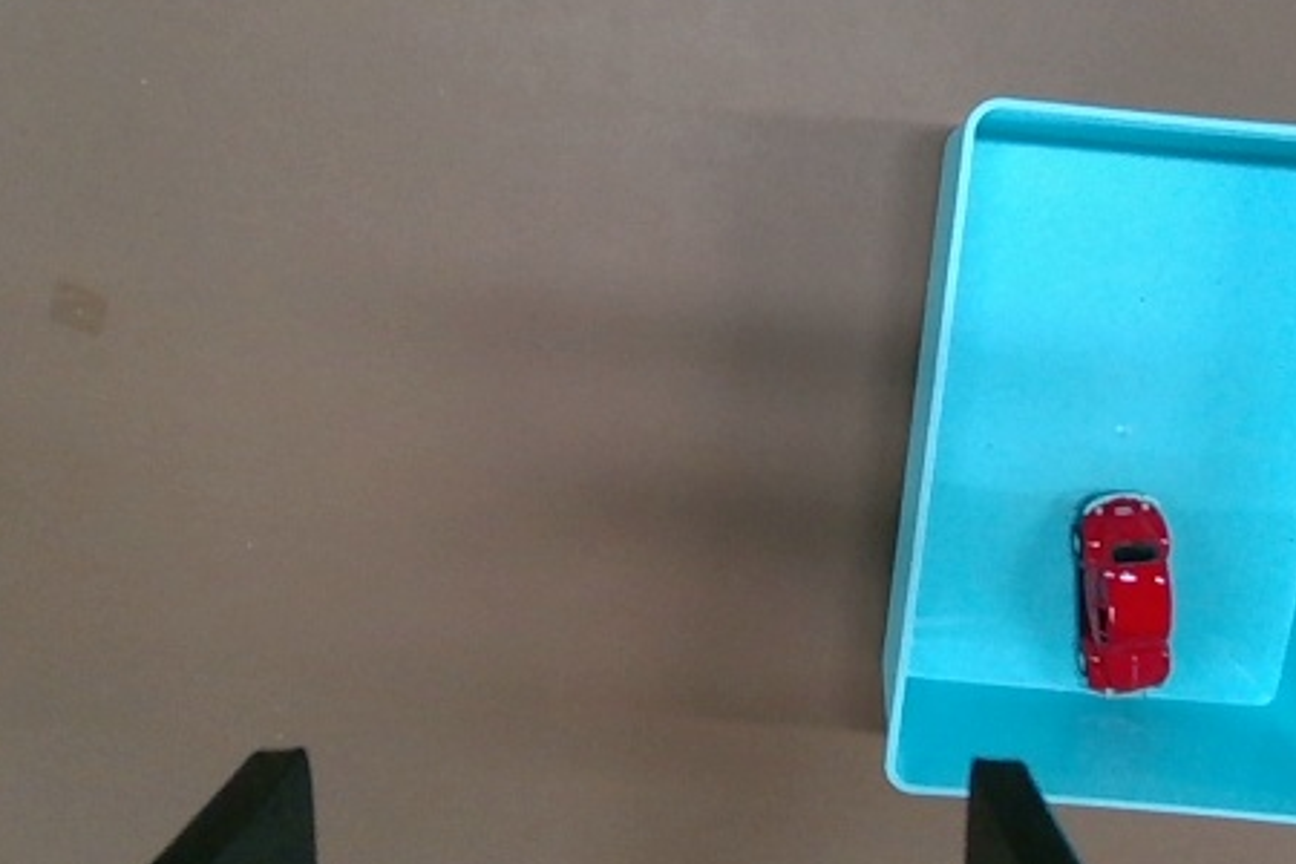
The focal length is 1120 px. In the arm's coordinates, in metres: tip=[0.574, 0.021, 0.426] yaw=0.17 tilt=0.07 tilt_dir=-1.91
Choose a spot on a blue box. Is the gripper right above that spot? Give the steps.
Blue box: pixel (928, 439)
Spot straight below the gripper: (724, 349)
Gap right in the picture ≈ 0.091 m
Gap up in the picture ≈ -0.025 m
Picture right, in the arm's axes = (cos(yaw), sin(yaw)) = (cos(0.17), sin(0.17)) = (0.986, 0.169)
Picture up, in the arm's axes = (-sin(yaw), cos(yaw)) = (-0.169, 0.986)
Move = gap right × picture right + gap up × picture up = 0.091 × (0.986, 0.169) + (-0.025) × (-0.169, 0.986) = (0.094, -0.009) m
Goal = tip + move = (0.574, 0.021) + (0.094, -0.009) = (0.668, 0.012) m
Distance to move = √(0.094² + (-0.009)²) = 0.094 m
Lined up (within 0.02 m)? 0.094 ≥ 0.02, so no
